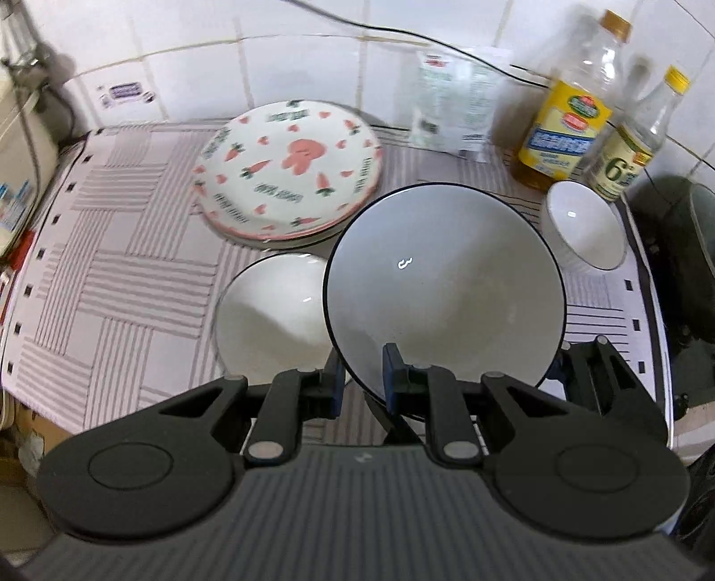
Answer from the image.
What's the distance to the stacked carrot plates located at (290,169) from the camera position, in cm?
I'd estimate 34.6 cm.
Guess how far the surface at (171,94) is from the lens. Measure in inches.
That's 14.7 in.
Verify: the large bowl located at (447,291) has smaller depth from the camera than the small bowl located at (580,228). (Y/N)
Y
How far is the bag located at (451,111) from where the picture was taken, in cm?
It's about 33.3 cm away.
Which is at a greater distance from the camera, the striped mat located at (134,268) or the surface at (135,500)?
The farther one is the striped mat located at (134,268).
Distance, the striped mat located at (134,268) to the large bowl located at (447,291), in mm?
328 mm
